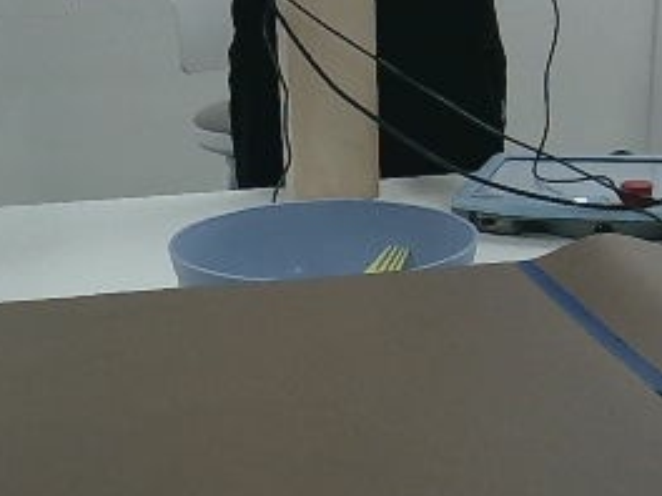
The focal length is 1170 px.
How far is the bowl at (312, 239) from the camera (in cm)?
76.1
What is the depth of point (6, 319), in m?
0.600
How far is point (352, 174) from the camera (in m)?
1.218
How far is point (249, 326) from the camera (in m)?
0.573
